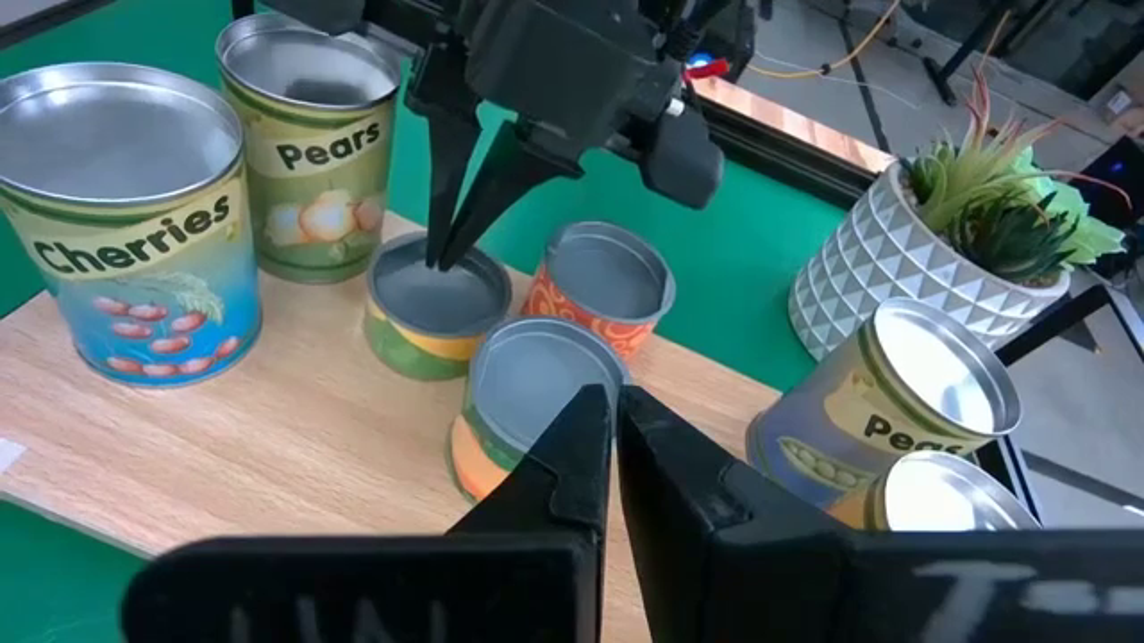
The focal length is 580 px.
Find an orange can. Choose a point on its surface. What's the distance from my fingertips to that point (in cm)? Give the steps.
Where the fingertips would meet: at (624, 416), depth ≈ 10.9 cm
Orange can: at (605, 283), depth ≈ 27.0 cm
Ahead = object depth − fingertip depth = 27.0 − 10.9 = 16.1 cm
Right of the fingertips ≈ 0.7 cm
Down from the fingertips ≈ -3.4 cm
Distance = √(ahead² + right² + down²) = √(16.1² + 0.7² + (-3.4)²) = 16.5 cm
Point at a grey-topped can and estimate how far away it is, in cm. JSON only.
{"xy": [912, 392], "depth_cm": 21.5}
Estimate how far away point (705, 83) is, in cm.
67.3
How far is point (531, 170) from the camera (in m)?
0.23
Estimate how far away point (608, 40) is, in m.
0.16
